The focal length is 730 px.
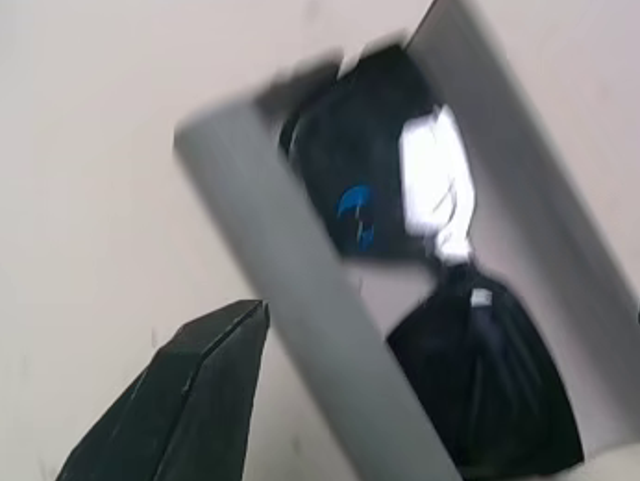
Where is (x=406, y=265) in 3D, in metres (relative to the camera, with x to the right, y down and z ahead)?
(0.026, 0.008, 0.217)

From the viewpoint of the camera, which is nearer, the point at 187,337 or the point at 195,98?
the point at 187,337

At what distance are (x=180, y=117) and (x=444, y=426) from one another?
11.9cm

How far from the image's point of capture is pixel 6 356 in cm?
19.5

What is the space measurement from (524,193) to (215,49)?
0.104 meters

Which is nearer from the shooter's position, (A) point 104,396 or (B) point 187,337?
(B) point 187,337

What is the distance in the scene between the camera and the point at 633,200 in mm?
259

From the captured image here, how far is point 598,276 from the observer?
0.205m

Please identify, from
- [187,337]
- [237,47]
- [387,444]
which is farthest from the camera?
[237,47]

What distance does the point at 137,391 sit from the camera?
94 millimetres

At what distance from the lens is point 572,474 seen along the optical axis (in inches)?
8.97

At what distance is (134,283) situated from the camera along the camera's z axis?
0.679 ft

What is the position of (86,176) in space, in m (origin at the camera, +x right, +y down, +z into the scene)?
(-0.065, -0.018, 0.210)

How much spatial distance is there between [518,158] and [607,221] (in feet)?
0.209

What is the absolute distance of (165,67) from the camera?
8.80 inches

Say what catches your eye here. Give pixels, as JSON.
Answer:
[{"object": "open grey glasses case", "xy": [333, 335]}]

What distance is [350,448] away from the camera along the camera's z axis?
0.209 meters

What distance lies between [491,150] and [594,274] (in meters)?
0.049
